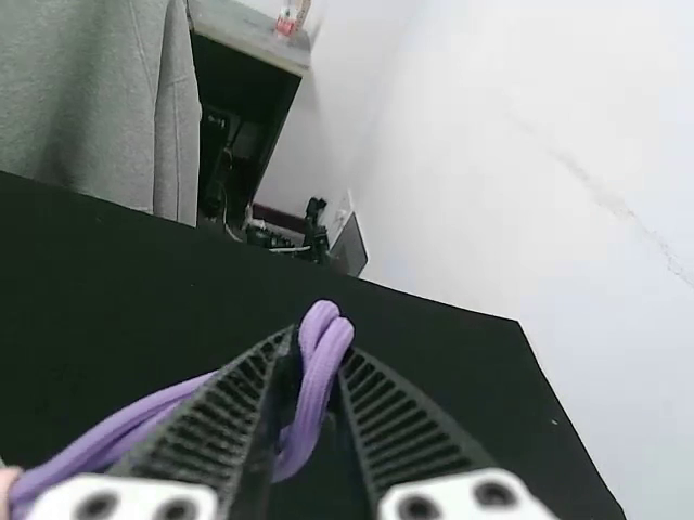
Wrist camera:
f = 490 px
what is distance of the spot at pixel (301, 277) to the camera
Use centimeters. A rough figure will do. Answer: Around 61 centimeters.
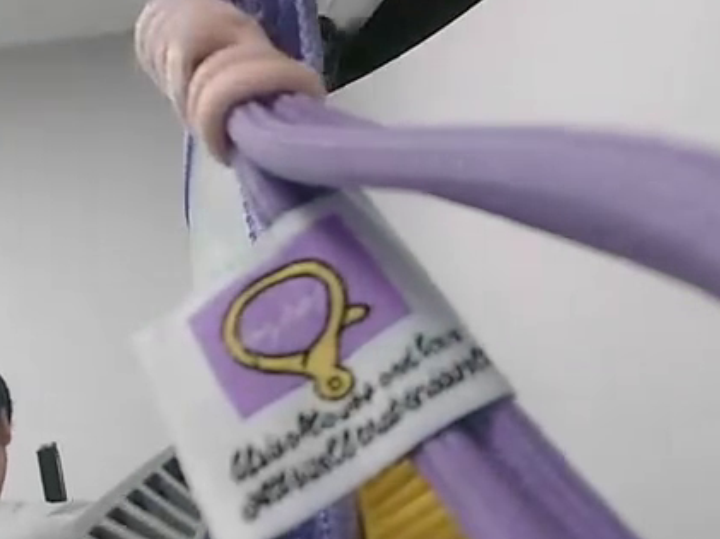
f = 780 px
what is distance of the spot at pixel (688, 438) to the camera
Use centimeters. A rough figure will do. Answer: Around 94 centimeters.
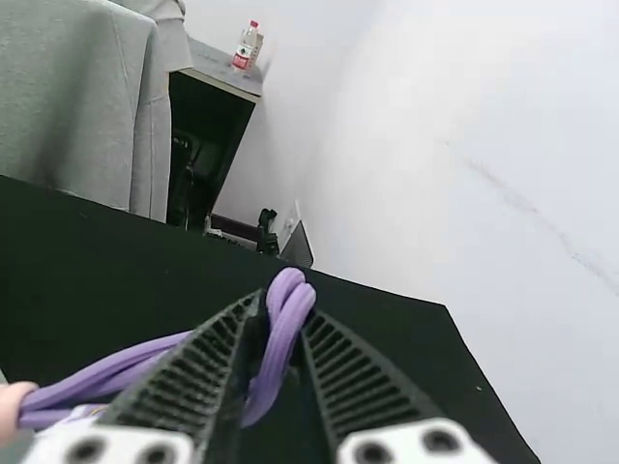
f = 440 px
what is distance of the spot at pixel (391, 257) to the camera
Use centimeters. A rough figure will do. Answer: Around 110 centimeters.
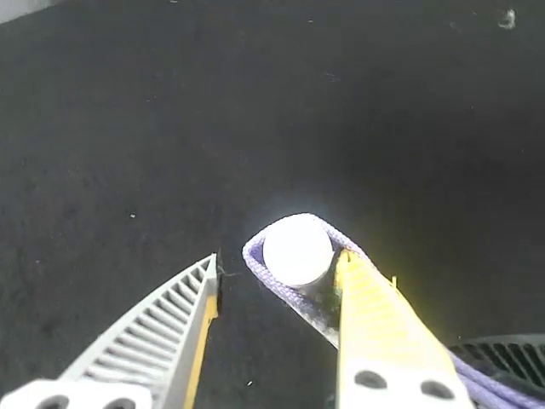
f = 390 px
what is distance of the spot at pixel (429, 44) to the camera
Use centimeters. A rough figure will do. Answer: Around 36 centimeters.
